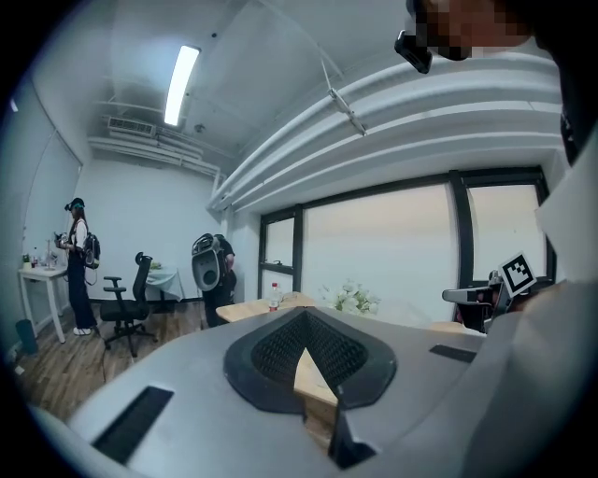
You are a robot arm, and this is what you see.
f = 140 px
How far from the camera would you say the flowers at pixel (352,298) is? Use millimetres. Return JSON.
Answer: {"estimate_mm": 412}
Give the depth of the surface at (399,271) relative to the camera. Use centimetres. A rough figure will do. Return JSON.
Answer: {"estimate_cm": 101}
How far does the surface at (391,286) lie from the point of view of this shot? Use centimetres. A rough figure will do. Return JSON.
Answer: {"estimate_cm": 103}
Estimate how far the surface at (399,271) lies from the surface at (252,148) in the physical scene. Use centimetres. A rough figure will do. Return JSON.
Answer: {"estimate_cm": 266}
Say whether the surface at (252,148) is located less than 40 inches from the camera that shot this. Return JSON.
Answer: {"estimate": false}
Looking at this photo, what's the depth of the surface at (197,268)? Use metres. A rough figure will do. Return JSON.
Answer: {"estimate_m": 1.30}
